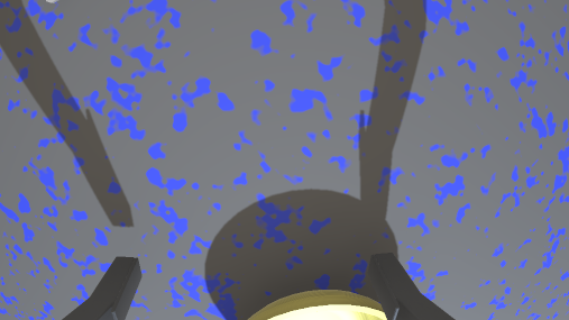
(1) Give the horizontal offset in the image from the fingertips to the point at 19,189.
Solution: Left: 0.108 metres.
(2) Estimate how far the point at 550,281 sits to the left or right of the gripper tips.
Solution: Right: 0.186 metres.
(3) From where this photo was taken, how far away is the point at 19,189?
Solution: 0.137 metres.
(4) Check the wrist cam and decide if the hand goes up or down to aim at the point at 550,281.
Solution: Down.
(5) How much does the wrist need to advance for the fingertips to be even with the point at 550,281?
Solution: 0.008 metres.
